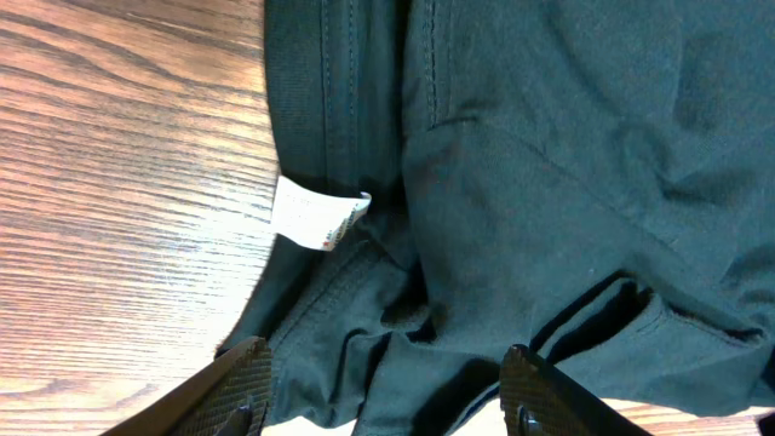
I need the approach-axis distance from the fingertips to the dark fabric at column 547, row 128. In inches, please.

2.8 inches

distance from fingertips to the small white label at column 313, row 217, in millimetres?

68 millimetres

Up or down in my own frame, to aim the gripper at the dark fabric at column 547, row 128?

up

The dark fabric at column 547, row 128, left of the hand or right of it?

right

